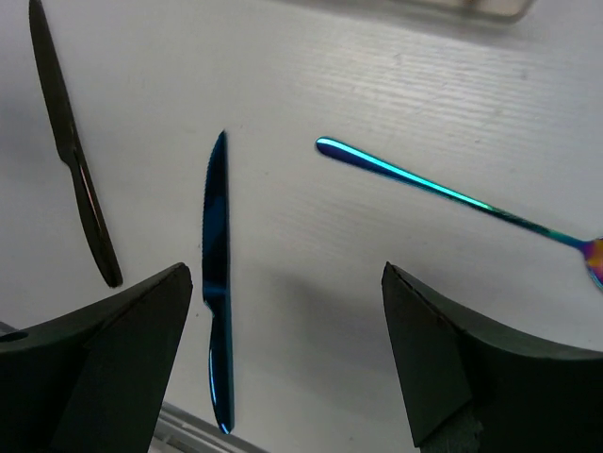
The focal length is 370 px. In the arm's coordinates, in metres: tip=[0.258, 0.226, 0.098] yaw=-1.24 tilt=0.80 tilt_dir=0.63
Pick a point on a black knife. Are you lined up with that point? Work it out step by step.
Black knife: at (49, 70)
Where the gripper would land if it went straight down: (332, 241)
Error right in the picture ≈ -0.206 m
Error up in the picture ≈ 0.115 m
Picture right, in the arm's axes = (cos(yaw), sin(yaw)) = (cos(-1.24), sin(-1.24)) = (0.325, -0.946)
Picture up, in the arm's axes = (-sin(yaw), cos(yaw)) = (0.946, 0.325)
Move = error right × picture right + error up × picture up = -0.206 × (0.325, -0.946) + 0.115 × (0.946, 0.325) = (0.042, 0.232) m
Goal = tip + move = (0.258, 0.226) + (0.042, 0.232) = (0.300, 0.458) m
Distance to move = √(0.042² + 0.232²) = 0.236 m
Lined up (within 0.02 m)? 0.236 ≥ 0.02, so no
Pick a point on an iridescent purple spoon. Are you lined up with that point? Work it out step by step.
Iridescent purple spoon: at (335, 150)
Where the gripper would land if it went straight down: (332, 241)
Error right in the picture ≈ 0.002 m
Error up in the picture ≈ 0.055 m
Picture right, in the arm's axes = (cos(yaw), sin(yaw)) = (cos(-1.24), sin(-1.24)) = (0.325, -0.946)
Picture up, in the arm's axes = (-sin(yaw), cos(yaw)) = (0.946, 0.325)
Move = error right × picture right + error up × picture up = 0.002 × (0.325, -0.946) + 0.055 × (0.946, 0.325) = (0.053, 0.016) m
Goal = tip + move = (0.258, 0.226) + (0.053, 0.016) = (0.311, 0.242) m
Distance to move = √(0.053² + 0.016²) = 0.055 m
Lined up (within 0.02 m)? 0.055 ≥ 0.02, so no
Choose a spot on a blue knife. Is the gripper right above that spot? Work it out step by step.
Blue knife: at (217, 231)
Where the gripper would land if it went straight down: (332, 241)
Error right in the picture ≈ -0.078 m
Error up in the picture ≈ 0.004 m
Picture right, in the arm's axes = (cos(yaw), sin(yaw)) = (cos(-1.24), sin(-1.24)) = (0.325, -0.946)
Picture up, in the arm's axes = (-sin(yaw), cos(yaw)) = (0.946, 0.325)
Move = error right × picture right + error up × picture up = -0.078 × (0.325, -0.946) + 0.004 × (0.946, 0.325) = (-0.022, 0.075) m
Goal = tip + move = (0.258, 0.226) + (-0.022, 0.075) = (0.236, 0.301) m
Distance to move = √((-0.022)² + 0.075²) = 0.078 m
Lined up (within 0.02 m)? 0.078 ≥ 0.02, so no
